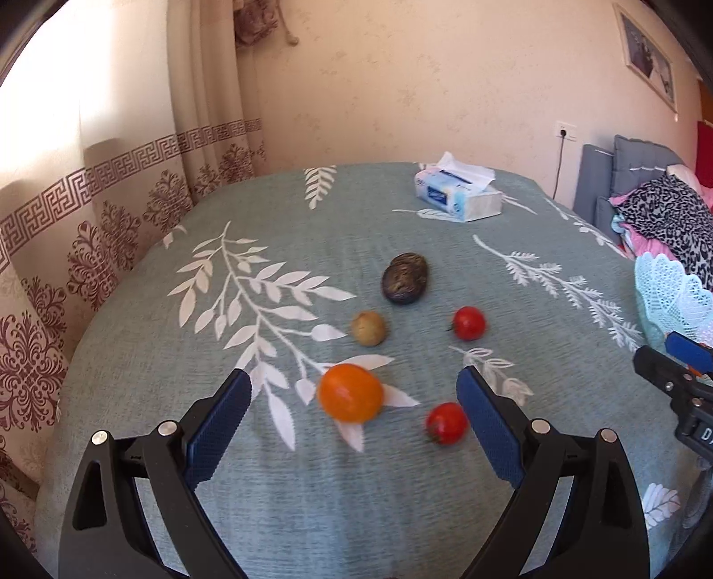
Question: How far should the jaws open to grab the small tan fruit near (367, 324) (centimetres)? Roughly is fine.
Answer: 3 cm.

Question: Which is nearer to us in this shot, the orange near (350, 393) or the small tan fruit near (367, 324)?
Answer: The orange.

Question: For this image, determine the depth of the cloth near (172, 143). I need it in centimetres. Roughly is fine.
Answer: 40 cm.

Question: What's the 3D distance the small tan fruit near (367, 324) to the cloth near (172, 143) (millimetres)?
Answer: 538 mm.

